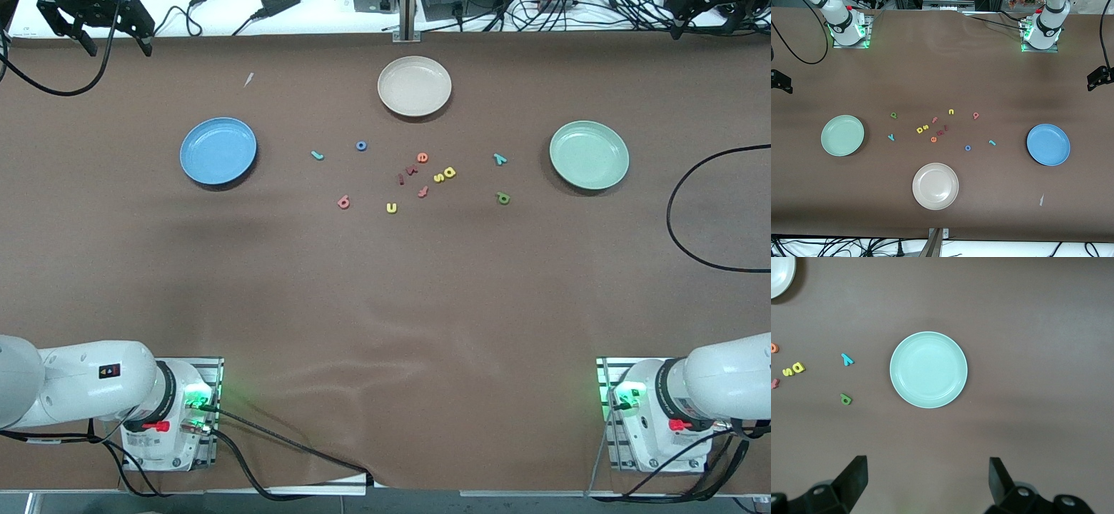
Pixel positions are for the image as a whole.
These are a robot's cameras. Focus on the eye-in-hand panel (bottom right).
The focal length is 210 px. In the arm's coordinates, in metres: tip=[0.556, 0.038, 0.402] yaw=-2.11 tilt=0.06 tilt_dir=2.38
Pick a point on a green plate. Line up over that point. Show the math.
Green plate: at (928, 370)
Spot straight below the gripper: (940, 382)
Gap right in the picture ~ -0.031 m
Gap up in the picture ~ 0.033 m
Picture right, in the arm's axes = (cos(yaw), sin(yaw)) = (cos(-2.11), sin(-2.11)) = (-0.513, -0.858)
Picture up, in the arm's axes = (-sin(yaw), cos(yaw)) = (0.858, -0.513)
Move = gap right * picture right + gap up * picture up = -0.031 * (-0.513, -0.858) + 0.033 * (0.858, -0.513) = (0.044, 0.010) m
Goal = tip + move = (0.556, 0.038) + (0.044, 0.010) = (0.600, 0.048) m
Distance to move = sqrt(0.044**2 + 0.010**2) = 0.045 m
Lined up before moving (within 0.02 m)? 0.045 >= 0.02, so no
